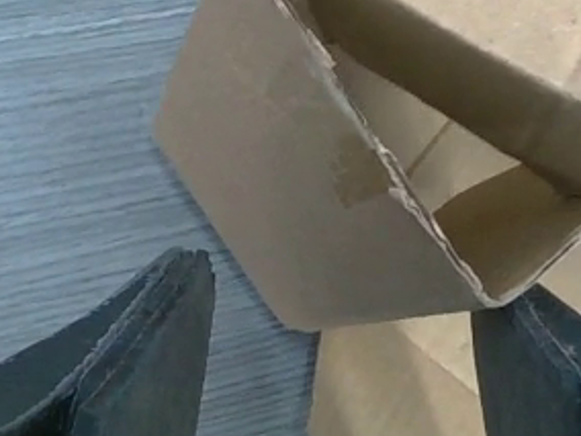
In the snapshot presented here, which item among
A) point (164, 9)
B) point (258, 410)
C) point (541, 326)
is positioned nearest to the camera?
point (541, 326)

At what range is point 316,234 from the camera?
0.147 meters

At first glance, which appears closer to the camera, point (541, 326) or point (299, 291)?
point (541, 326)

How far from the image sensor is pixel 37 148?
0.219 metres

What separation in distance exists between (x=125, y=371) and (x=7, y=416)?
1.9 cm

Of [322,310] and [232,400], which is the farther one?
[232,400]

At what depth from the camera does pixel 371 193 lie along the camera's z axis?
122 millimetres

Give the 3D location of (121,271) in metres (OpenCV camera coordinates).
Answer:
(-0.043, 0.013, 0.212)

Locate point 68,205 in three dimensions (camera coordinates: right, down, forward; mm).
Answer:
(-58, -3, 215)

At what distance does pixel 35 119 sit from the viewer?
0.724 ft

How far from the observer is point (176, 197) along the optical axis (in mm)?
219

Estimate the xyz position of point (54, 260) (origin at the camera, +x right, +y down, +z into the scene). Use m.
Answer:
(-0.060, 0.011, 0.211)

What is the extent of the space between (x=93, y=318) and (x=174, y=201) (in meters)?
0.106

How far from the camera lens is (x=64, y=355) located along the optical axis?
0.100m

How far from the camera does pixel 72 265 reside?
21.1 centimetres

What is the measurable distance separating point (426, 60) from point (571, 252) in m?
0.136

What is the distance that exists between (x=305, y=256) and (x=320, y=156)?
0.110 ft

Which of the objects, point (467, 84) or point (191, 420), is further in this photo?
point (191, 420)

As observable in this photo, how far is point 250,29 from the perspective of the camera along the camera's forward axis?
0.403 ft

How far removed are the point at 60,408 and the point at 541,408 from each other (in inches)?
2.14

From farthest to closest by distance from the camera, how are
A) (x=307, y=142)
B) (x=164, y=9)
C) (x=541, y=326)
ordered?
(x=164, y=9) → (x=307, y=142) → (x=541, y=326)

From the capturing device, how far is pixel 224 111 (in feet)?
0.488
